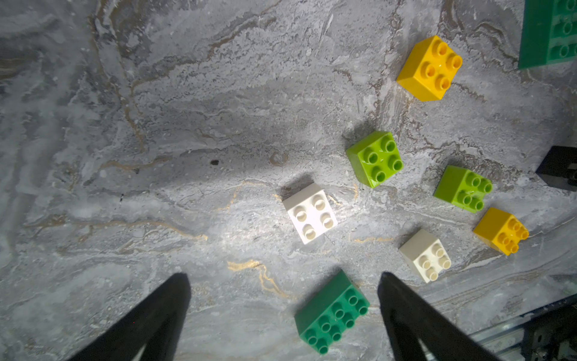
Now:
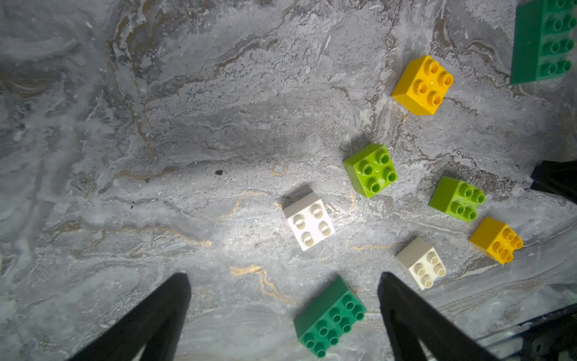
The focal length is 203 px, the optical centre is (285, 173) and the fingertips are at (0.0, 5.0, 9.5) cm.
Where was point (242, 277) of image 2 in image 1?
[241, 272]
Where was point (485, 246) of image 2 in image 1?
[490, 237]
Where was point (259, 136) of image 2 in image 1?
[257, 123]
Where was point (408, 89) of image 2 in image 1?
[415, 72]
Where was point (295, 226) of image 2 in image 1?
[296, 219]
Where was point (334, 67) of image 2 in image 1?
[337, 49]
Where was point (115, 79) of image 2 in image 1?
[99, 60]
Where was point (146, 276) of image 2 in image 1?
[138, 272]
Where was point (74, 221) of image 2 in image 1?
[59, 215]
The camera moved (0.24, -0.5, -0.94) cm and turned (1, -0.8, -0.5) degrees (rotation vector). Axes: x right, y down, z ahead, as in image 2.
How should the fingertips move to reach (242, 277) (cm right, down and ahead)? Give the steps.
In image 1: (241, 272)
Lens distortion: small
Corrected for the turn = (241, 272) rotated by (-1, 0.8, 0.5) degrees = (243, 276)
Parallax in x = 243 - 242 = 1 px, too small to triangulate
Depth by eye ≈ 18.6 cm
Right of the camera ≈ -3.9 cm
Down from the camera ≈ 8.9 cm
From the fingertips = (right, down, depth) - fingertips = (-3.9, 8.9, 18.6) - (0.0, 5.0, 9.5) = (-3.9, 3.9, 9.1) cm
Would closing now pinch that exact spot? no
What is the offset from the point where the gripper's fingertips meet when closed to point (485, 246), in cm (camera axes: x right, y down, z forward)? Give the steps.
In image 1: (490, 237)
Lens distortion: small, but non-square pixels can throw off triangulation
Depth by eye ≈ 20.7 cm
Right of the camera ≈ 20.5 cm
Down from the camera ≈ 7.0 cm
From the fingertips = (right, down, depth) - fingertips = (20.5, 7.0, 20.7) - (0.0, 5.0, 9.5) = (20.5, 2.0, 11.2) cm
Would closing now pinch that exact spot? no
